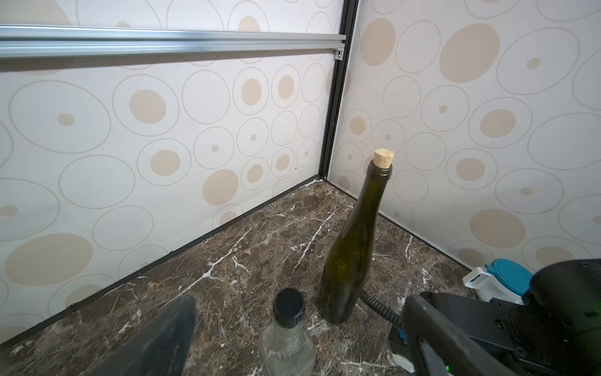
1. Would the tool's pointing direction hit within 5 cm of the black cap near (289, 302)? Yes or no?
no
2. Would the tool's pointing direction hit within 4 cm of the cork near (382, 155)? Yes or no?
no
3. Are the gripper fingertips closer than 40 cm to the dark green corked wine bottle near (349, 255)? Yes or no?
yes
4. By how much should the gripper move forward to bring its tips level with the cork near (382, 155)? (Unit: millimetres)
173
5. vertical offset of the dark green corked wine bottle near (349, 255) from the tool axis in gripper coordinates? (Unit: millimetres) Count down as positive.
146
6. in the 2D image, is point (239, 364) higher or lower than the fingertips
lower
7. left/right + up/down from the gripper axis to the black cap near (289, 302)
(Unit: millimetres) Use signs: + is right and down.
(-8, 77)
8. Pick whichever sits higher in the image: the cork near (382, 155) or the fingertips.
the cork near (382, 155)
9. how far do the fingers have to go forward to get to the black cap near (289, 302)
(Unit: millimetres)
58
